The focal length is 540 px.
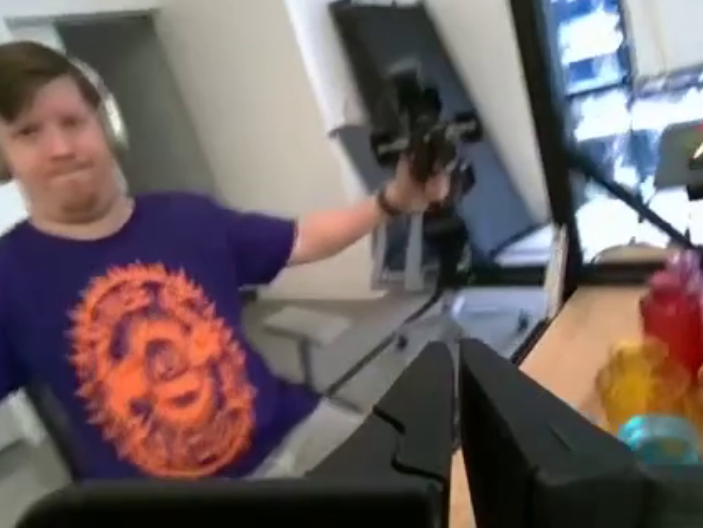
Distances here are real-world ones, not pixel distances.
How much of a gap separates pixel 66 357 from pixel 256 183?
3.102 m

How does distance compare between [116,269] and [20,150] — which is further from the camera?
[116,269]

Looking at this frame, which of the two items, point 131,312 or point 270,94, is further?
point 270,94

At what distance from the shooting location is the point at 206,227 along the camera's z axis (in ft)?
2.766

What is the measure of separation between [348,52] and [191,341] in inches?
111.05

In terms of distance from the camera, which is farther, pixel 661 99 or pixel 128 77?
pixel 128 77

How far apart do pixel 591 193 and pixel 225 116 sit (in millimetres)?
3098

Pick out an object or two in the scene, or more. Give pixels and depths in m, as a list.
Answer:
- person [129,337]: 0.754 m

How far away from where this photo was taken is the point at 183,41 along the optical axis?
11.766ft

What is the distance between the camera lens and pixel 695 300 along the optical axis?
44.3 centimetres

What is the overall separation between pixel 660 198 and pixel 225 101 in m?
3.041

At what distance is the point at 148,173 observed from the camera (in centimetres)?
392.6

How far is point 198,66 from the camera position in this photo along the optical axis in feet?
11.809

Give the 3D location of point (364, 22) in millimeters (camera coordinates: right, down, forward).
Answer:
(78, -1384, 3137)

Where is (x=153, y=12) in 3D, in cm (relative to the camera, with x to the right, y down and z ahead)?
(-125.8, -160.4, 359.9)

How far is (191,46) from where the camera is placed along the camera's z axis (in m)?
3.565

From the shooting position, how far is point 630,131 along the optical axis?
3.283 m

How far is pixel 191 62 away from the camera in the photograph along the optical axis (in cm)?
362.7
